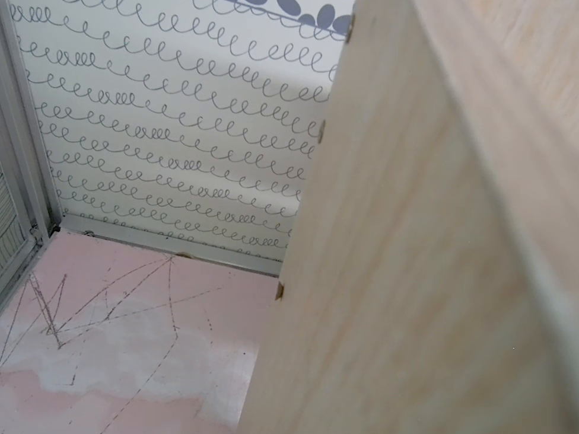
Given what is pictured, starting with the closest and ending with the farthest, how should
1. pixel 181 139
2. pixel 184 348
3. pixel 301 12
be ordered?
pixel 301 12 → pixel 184 348 → pixel 181 139

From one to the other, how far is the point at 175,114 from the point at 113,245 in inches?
6.50

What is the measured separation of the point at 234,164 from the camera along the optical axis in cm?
43.9

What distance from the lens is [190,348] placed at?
1.308 ft

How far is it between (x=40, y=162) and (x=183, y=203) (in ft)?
0.509

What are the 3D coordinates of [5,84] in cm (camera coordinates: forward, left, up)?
(38.4, 25.8, 11.2)

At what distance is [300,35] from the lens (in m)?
0.352

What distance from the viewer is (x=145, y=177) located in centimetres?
46.3

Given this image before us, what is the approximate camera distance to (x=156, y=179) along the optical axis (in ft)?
1.525

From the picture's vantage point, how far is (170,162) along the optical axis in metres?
0.447

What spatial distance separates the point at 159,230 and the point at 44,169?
0.448 ft

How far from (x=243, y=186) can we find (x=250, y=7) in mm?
173

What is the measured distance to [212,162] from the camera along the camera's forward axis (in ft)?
1.448

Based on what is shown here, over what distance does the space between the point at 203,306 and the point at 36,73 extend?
266 millimetres

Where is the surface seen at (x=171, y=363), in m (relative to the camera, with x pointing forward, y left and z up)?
(0.385, 0.113, -0.133)

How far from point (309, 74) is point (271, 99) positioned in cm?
4.3

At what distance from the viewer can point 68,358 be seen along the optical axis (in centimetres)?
37.1

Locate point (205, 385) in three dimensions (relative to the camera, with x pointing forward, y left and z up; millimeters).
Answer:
(376, 79, -151)

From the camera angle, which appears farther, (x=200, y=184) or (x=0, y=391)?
(x=200, y=184)

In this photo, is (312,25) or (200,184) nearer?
(312,25)

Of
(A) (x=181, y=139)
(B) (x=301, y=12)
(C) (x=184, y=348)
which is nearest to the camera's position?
(B) (x=301, y=12)

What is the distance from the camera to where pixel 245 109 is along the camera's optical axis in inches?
15.72

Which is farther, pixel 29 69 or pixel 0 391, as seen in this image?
pixel 29 69
